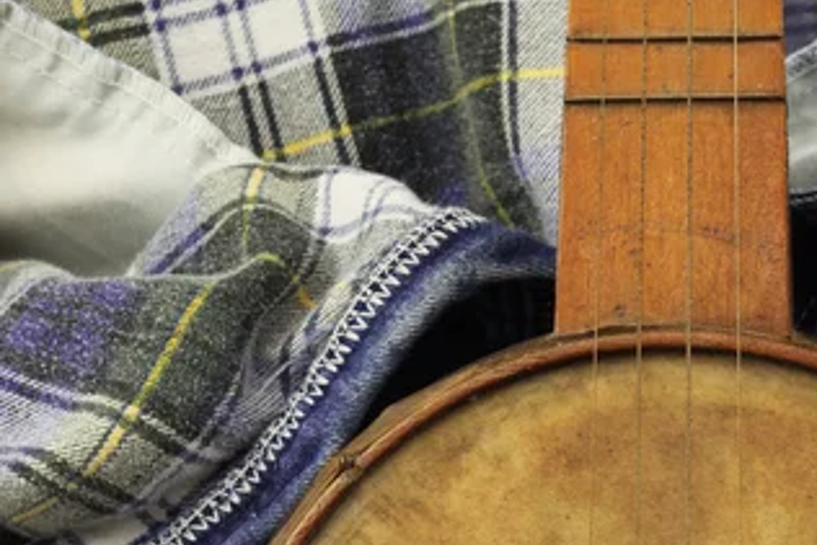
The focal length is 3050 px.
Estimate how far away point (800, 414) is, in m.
0.582
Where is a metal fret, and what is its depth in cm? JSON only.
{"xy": [673, 96], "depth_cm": 60.0}
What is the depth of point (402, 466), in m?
0.588
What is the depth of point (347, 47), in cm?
74.3
